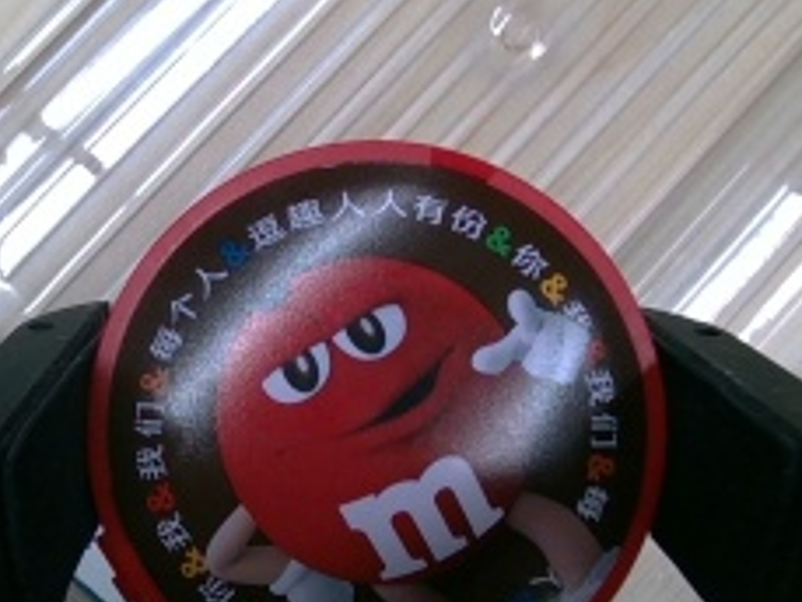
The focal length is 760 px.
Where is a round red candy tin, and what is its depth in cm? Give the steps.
Pixel: (379, 407)
Edges: (92, 428), (663, 428)
Size in pixels = 663 − 92 = 571 px
True size ≈ 6.1 cm
Depth = focal length × true size ÷ size in pixels = 760 × 6.1 ÷ 571 = 8.1 cm
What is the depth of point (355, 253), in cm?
7.9
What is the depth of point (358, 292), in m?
0.078
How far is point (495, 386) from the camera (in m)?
0.078
